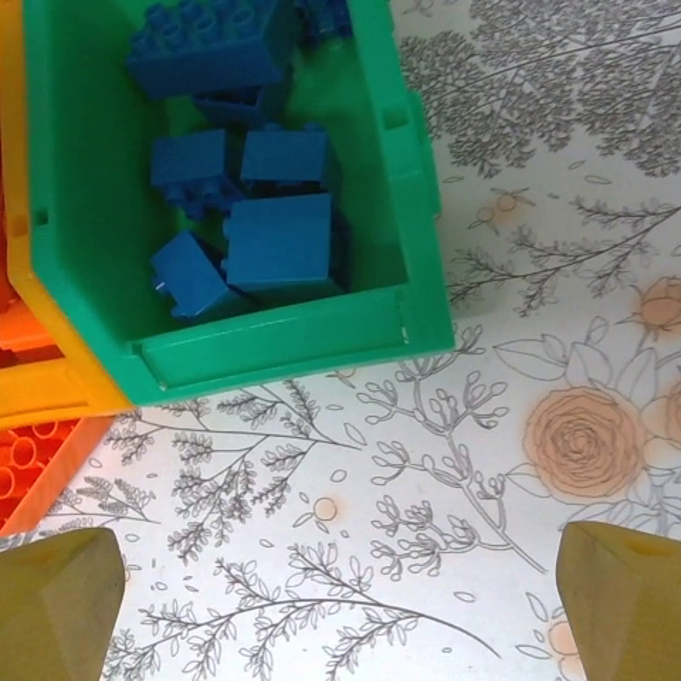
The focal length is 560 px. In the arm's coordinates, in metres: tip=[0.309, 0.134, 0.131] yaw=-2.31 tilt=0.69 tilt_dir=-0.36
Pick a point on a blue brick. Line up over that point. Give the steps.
Blue brick: at (197, 46)
Where the gripper would land: (430, 495)
Gap right in the image: about -0.070 m
Gap up in the image: about 0.165 m
Image right, in the arm's axes = (cos(yaw), sin(yaw)) = (cos(-2.31), sin(-2.31)) = (-0.674, -0.739)
Image up, in the arm's axes = (-sin(yaw), cos(yaw)) = (0.739, -0.674)
Move = gap right * image right + gap up * image up = -0.070 * (-0.674, -0.739) + 0.165 * (0.739, -0.674) = (0.169, -0.059) m
New position = tip + move = (0.309, 0.134) + (0.169, -0.059) = (0.478, 0.075) m
Length of the move = sqrt(0.169^2 + (-0.059)^2) = 0.179 m
Lined up already (within 0.02 m)? 0.179 >= 0.02, so no
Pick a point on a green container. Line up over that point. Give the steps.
Green container: at (100, 219)
Where the gripper would land: (430, 495)
Gap right in the image: about -0.099 m
Gap up in the image: about 0.095 m
Image right, in the arm's axes = (cos(yaw), sin(yaw)) = (cos(-2.31), sin(-2.31)) = (-0.674, -0.739)
Image up, in the arm's axes = (-sin(yaw), cos(yaw)) = (0.739, -0.674)
Move = gap right * image right + gap up * image up = -0.099 * (-0.674, -0.739) + 0.095 * (0.739, -0.674) = (0.137, 0.009) m
New position = tip + move = (0.309, 0.134) + (0.137, 0.009) = (0.446, 0.143) m
Length of the move = sqrt(0.137^2 + 0.009^2) = 0.137 m
Lined up already (within 0.02 m)? 0.137 >= 0.02, so no
